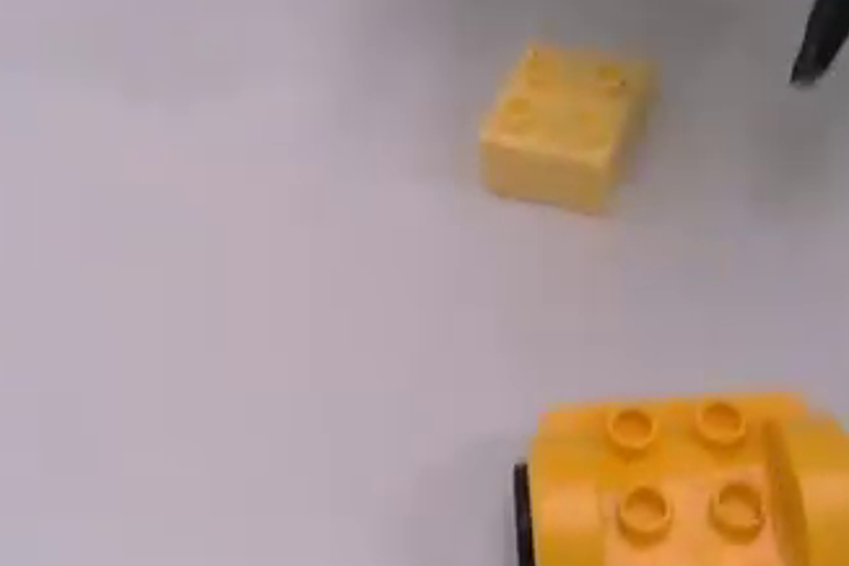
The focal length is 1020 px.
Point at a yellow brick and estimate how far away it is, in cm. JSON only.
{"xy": [564, 123], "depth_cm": 24.1}
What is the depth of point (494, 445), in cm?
21.3
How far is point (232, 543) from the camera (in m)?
0.207
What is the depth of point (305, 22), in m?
0.314
